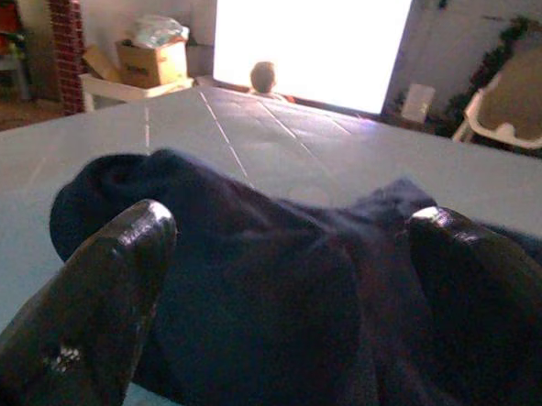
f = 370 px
**depth from camera for the surface at 144,183
A rough figure will do.**
9 inches.

**Is the surface at 127,121 nearer the camera than the surface at 462,337 is?**
Nope.

**Camera-to-surface at 293,255 range? A rough figure will do.**
7 inches.

**Check which of the surface at 41,180 and the surface at 427,230 is farther from the camera.**
The surface at 41,180.

